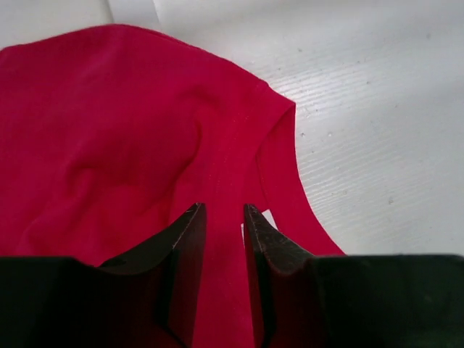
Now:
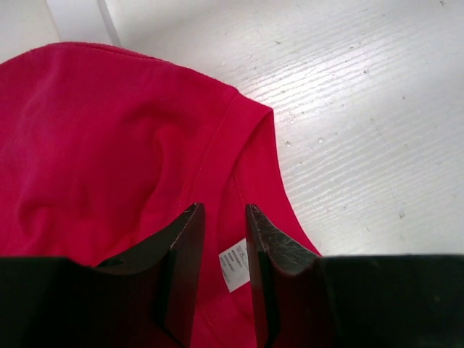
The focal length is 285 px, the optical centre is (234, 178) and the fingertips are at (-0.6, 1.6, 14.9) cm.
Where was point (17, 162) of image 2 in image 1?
[69, 125]
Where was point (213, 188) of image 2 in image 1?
[240, 167]
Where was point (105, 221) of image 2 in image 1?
[142, 188]
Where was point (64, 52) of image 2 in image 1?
[122, 33]
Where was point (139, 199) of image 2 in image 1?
[176, 170]
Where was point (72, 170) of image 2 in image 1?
[121, 138]
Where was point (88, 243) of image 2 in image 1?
[124, 207]
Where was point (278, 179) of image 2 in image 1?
[294, 164]
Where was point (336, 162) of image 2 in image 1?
[342, 154]
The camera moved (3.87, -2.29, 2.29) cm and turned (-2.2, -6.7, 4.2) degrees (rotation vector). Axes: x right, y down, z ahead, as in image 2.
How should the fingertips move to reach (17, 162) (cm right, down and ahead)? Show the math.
Same point in image 1: (69, 125)
Lens distortion: small
Corrected for the turn = (69, 125) rotated by (2.2, 6.7, -4.2) degrees = (106, 127)
Disparity in x = 106 - 17 = 89 px
Pixels from centre = 106 - 234 = -128 px
Depth = (focal length · move right - pixels from centre · move ahead) / disparity = (285 · 3.87 - (-128) · 2.29) / 89 = (1102.95 - (-293.12)) / 89 = 1396.07 / 89 = 15.7 cm
Right of the camera ≈ -12.2 cm
Down from the camera ≈ -0.9 cm
From the fingertips = (right, down, depth) - fingertips = (-12.2, -0.9, 15.7) - (-0.6, 1.6, 14.9) = (-11.6, -2.5, 0.8) cm
Between the fingers? no
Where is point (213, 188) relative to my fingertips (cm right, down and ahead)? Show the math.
Same point in image 1: (240, 167)
Lens distortion: small
Corrected for the turn = (240, 167) rotated by (2.2, 6.7, -4.2) degrees = (272, 154)
Disparity in x = 272 - 213 = 59 px
Pixels from centre = 272 - 234 = 38 px
Depth = (focal length · move right - pixels from centre · move ahead) / disparity = (285 · 3.87 - 38 · 2.29) / 59 = (1102.95 - 87.02) / 59 = 1015.93 / 59 = 17.2 cm
Right of the camera = (x - centre x) · depth / focal length = (213 - 234) · 17.2 / 285 = -1.3 cm
Down from the camera = (y - centre y) · depth / focal length = (188 - 178) · 17.2 / 285 = 0.6 cm
From the fingertips = (right, down, depth) - fingertips = (-1.3, 0.6, 17.2) - (-0.6, 1.6, 14.9) = (-0.7, -1.0, 2.3) cm
Between the fingers? no
